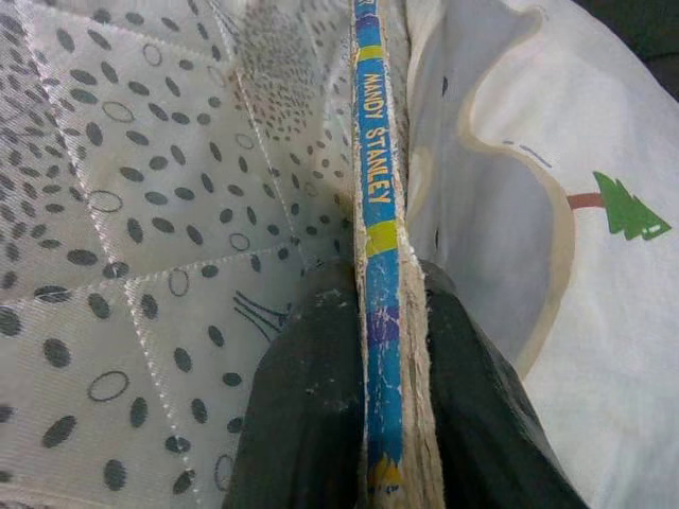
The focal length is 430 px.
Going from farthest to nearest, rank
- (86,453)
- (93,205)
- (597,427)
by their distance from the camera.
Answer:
(597,427) → (93,205) → (86,453)

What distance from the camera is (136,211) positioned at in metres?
0.130

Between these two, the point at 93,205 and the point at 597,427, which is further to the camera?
the point at 597,427

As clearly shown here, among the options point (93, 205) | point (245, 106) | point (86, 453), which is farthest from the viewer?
point (245, 106)

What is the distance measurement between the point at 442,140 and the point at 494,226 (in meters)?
0.108

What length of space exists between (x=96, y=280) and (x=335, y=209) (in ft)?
0.397

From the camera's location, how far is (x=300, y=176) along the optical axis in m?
0.198

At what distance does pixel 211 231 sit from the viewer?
0.147 meters

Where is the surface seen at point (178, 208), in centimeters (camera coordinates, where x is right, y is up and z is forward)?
(-5.3, 1.5, 14.1)

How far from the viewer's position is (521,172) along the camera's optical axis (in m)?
0.231

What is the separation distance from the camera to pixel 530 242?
203 millimetres

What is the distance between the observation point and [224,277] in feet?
0.473

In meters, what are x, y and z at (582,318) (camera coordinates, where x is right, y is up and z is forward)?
(0.096, -0.026, 0.169)

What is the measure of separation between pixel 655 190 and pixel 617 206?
21 mm

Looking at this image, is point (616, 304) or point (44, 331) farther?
point (616, 304)

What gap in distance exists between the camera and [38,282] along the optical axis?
105 millimetres

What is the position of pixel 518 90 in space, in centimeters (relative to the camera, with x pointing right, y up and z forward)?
(11.1, 10.3, 26.9)

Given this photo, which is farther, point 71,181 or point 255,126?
point 255,126

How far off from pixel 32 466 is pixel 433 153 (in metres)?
0.272

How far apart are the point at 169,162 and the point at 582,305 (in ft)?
0.545

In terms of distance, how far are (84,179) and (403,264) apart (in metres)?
0.101

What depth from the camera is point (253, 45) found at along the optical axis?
0.203 m

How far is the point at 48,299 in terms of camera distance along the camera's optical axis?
105 millimetres
